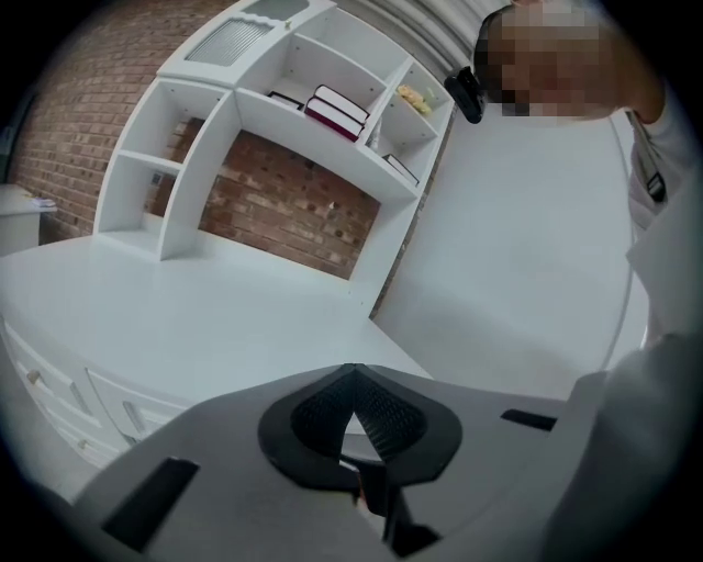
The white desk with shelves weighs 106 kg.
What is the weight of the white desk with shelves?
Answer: 106 kg
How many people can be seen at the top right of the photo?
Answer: One person
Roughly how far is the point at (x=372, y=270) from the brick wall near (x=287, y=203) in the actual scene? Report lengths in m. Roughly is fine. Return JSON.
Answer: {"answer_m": 0.48}
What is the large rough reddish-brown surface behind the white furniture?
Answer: It is a brick wall.
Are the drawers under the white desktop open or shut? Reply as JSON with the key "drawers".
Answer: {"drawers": "shut"}
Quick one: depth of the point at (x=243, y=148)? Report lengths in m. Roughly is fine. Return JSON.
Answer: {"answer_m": 0.50}
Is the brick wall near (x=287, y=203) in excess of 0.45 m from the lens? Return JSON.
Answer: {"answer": true}
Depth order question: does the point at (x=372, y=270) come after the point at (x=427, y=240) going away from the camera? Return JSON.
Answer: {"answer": false}
